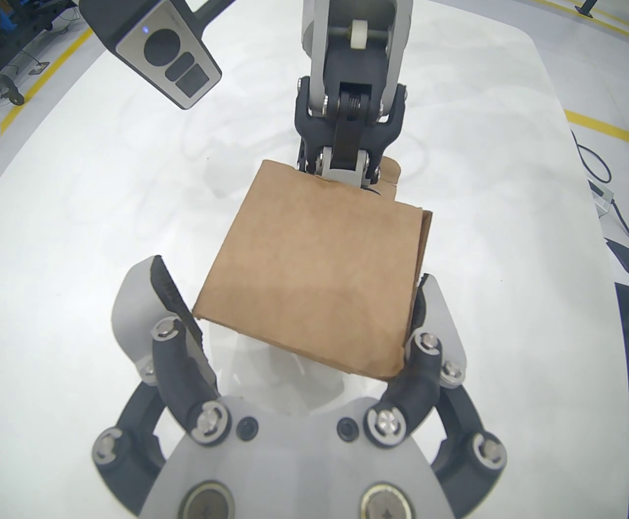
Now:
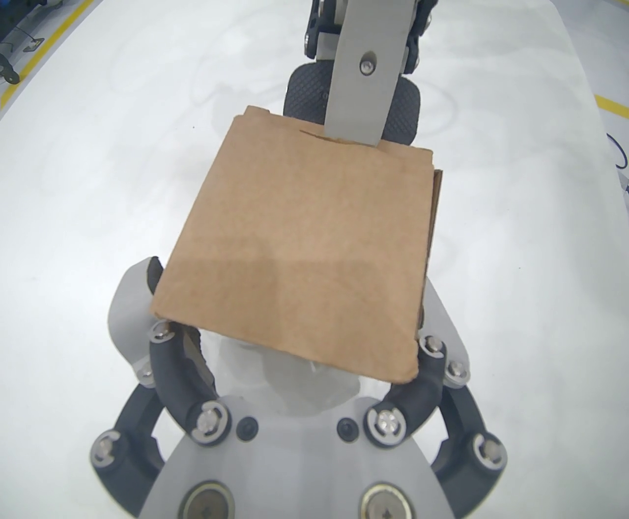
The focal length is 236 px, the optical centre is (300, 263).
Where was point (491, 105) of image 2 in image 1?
[472, 138]
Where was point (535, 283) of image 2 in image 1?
[517, 295]
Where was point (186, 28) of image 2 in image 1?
hidden
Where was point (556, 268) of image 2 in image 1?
[536, 282]
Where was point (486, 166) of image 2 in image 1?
[469, 191]
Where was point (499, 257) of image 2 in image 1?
[483, 272]
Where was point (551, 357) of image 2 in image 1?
[536, 363]
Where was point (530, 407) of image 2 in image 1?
[519, 409]
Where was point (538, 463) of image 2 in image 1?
[530, 462]
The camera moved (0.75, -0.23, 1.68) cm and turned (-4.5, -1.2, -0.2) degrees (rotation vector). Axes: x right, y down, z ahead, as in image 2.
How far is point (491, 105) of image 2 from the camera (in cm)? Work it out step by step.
In image 1: (472, 138)
Lens distortion: too large to triangulate
Estimated depth ~ 20.6 cm
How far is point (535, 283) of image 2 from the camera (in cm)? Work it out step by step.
In image 1: (517, 295)
Lens distortion: too large to triangulate
Estimated depth ~ 16.0 cm
